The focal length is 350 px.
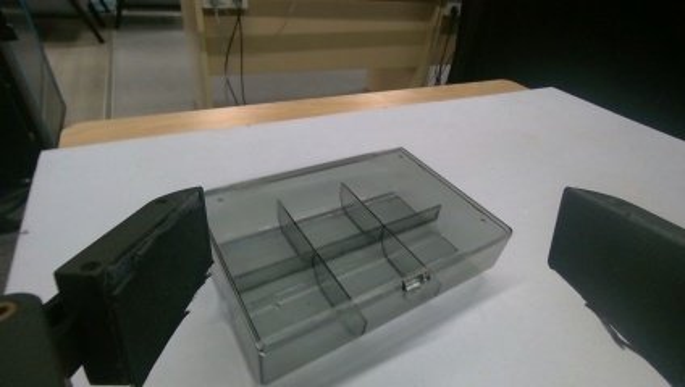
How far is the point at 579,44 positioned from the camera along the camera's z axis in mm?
1089

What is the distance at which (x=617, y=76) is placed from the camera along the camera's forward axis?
992 mm

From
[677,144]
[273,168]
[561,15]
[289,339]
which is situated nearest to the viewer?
[289,339]

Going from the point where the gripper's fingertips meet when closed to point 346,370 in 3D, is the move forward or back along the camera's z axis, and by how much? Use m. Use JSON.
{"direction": "forward", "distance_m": 0.087}

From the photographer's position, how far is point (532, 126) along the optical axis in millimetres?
517

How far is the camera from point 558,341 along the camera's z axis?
0.229m

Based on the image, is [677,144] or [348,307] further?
[677,144]

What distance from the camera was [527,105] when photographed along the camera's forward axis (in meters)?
0.583

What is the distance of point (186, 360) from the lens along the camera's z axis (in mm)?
193

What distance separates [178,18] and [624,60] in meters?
3.650

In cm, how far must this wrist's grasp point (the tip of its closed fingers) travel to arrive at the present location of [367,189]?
21.4

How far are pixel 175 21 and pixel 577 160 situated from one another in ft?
12.432

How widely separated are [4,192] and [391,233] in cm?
153.1

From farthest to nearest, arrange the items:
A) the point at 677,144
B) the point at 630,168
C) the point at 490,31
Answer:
the point at 490,31 → the point at 677,144 → the point at 630,168

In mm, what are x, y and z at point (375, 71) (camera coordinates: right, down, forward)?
(225, -830, 2381)

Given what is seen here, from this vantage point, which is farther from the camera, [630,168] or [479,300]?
[630,168]

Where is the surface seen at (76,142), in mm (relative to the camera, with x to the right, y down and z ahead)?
(-296, -57, 388)

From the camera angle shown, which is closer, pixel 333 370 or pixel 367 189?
pixel 333 370

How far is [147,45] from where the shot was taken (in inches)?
105.66

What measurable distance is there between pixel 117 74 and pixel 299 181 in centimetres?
248.4

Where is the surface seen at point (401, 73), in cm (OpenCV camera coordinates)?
(35.3, -72.2, 209.6)

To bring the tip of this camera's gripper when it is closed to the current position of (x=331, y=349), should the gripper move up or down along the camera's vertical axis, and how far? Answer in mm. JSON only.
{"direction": "down", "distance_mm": 89}

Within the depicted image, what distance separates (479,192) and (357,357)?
0.225m

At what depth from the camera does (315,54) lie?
5.275 feet

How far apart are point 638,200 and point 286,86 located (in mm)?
2223

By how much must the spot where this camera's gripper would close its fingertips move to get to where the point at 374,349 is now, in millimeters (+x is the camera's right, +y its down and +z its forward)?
(9, 92, 99)

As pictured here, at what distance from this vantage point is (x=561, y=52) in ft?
3.784
